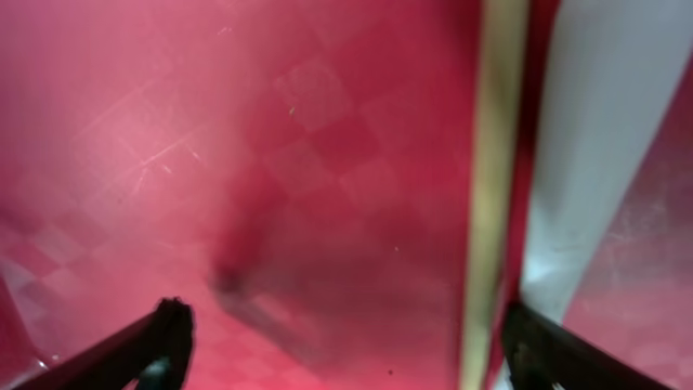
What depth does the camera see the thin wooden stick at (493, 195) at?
approx. 7.9 cm
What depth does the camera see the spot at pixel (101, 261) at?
approx. 10.2 cm
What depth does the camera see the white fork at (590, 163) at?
approx. 7.6 cm
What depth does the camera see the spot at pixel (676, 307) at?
approx. 10.1 cm
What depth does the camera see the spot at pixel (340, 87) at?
approx. 7.0 cm
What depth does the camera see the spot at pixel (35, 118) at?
approx. 7.8 cm
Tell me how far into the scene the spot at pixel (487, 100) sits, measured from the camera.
approx. 6.8 cm
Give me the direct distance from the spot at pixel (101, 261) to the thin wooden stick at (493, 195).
approx. 11.0 cm
